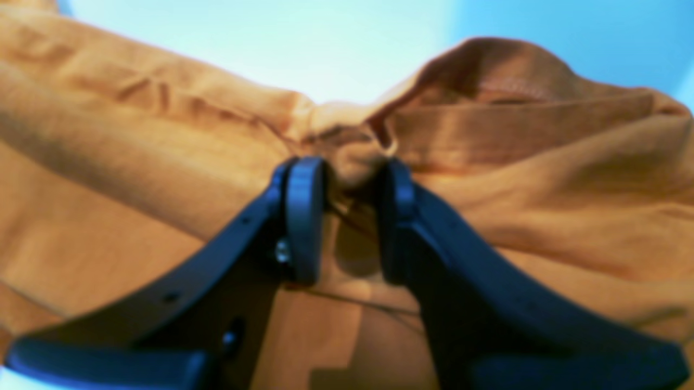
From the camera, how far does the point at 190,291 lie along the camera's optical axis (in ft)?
0.191

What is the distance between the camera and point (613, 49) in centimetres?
13.2

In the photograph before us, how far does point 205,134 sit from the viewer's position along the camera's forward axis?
0.121 metres

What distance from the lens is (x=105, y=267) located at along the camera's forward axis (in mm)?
114

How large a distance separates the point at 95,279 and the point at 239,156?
0.236 ft

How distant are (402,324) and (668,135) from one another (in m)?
0.116

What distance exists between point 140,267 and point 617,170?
0.182m

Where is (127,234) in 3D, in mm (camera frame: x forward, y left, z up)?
(117, 87, -15)

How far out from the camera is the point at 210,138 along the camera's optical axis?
12.1 centimetres

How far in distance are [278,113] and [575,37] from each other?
0.445ft

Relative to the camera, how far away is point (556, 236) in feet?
0.350

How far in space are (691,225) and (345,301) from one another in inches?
5.24

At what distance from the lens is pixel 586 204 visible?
4.31 inches

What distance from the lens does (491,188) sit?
10.8cm

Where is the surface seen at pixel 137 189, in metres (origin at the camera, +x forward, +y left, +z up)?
(0.114, 0.081, 0.002)

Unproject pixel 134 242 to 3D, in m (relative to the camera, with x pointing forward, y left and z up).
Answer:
(0.116, 0.084, -0.019)

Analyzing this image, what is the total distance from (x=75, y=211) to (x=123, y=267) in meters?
0.032

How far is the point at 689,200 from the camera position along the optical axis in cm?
11.1
